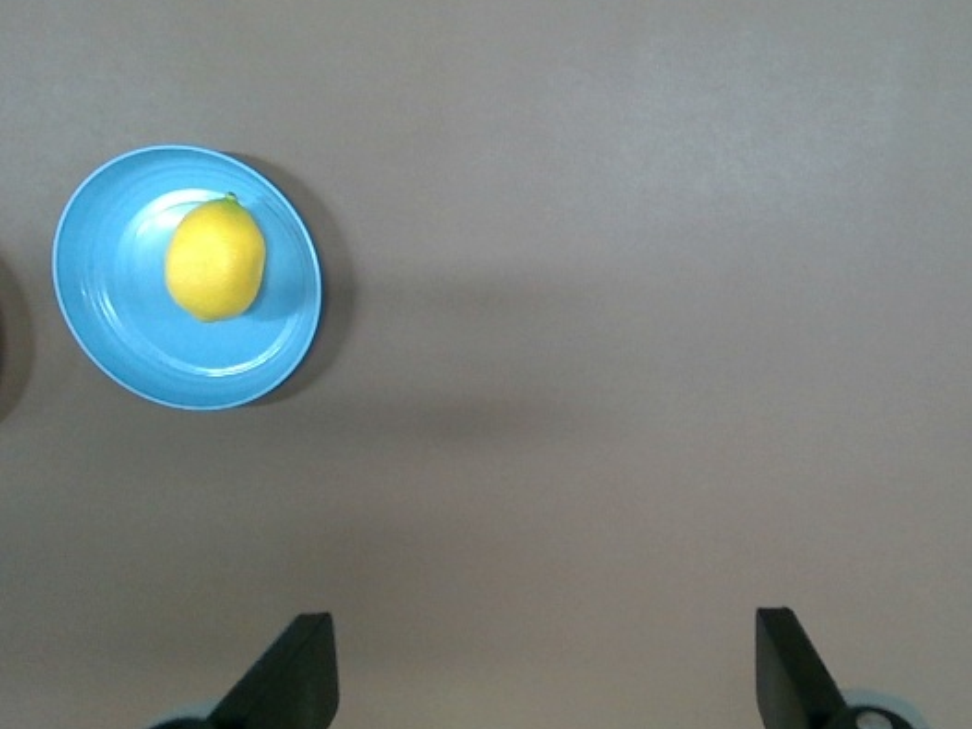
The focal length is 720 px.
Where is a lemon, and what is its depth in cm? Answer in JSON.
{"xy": [216, 259], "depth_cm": 48.7}
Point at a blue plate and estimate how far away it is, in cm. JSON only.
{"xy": [111, 310], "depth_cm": 54.0}
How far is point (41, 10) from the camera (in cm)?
51.2
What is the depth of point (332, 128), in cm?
53.1
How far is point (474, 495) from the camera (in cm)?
58.8
